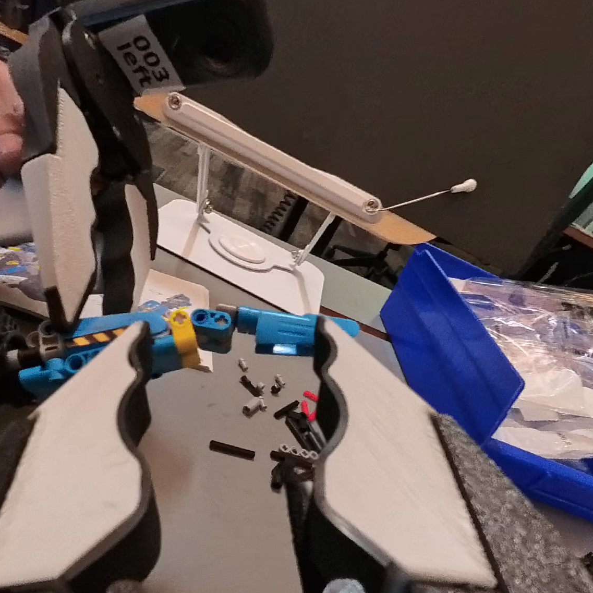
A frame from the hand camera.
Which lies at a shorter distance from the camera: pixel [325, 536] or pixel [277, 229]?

Pixel [325, 536]

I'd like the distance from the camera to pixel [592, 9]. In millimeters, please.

Roughly 412 millimeters

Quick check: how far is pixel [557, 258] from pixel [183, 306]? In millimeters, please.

Roughly 2199 millimeters

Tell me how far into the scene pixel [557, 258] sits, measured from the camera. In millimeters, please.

Roughly 2163 millimeters

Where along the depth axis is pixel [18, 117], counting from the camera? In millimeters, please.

Roughly 184 millimeters

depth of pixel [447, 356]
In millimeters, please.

Roughly 410 millimeters

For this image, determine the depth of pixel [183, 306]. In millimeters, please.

Roughly 373 millimeters

